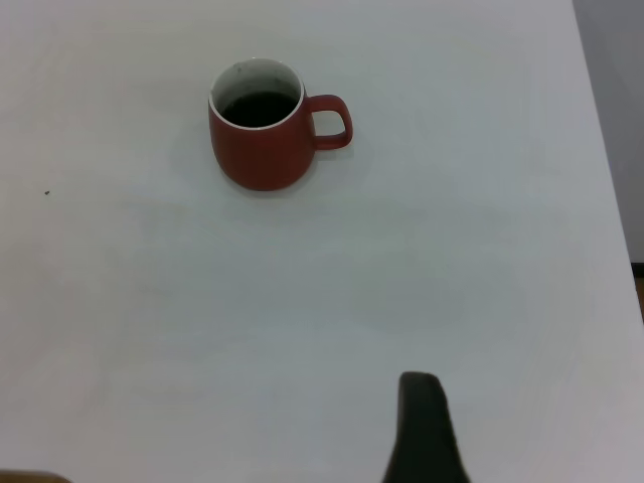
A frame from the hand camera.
How far is the point at (413, 275) away from the point at (317, 283), in centimeters?
Answer: 8.3 cm
From the camera's point of view, is the point at (413, 275) or the point at (72, 114) farther away?
Answer: The point at (72, 114)
For this image, determine the depth of the point at (353, 130). [centimeters]
Answer: 61.1 cm
What's the depth of the point at (338, 120) in this frame, in centimeters?
Answer: 61.7 cm
Tell me the distance between the camera and the point at (317, 283). [centimeters]
Answer: 52.8 cm
Give me the depth of the point at (182, 209). [centimeters]
Answer: 56.5 cm
The point at (270, 213) — depth, in centimeters?
Answer: 56.3 cm
what is distance between the point at (338, 120) and the point at (270, 213)
[centimeters]
Answer: 12.9 cm
